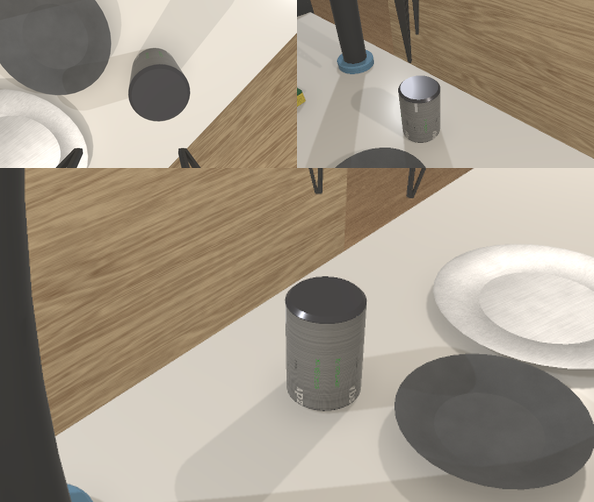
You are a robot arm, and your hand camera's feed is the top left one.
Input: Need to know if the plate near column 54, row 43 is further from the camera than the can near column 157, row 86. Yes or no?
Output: Yes.
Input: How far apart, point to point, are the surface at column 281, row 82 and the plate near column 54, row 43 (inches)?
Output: Roughly 32 inches.
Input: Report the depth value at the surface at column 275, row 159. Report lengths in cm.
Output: Roughly 62 centimeters.
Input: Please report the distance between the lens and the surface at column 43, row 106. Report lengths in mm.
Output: Roughly 347 millimeters.
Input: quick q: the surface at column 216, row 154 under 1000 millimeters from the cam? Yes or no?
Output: Yes.
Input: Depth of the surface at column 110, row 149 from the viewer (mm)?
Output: Roughly 396 millimeters.
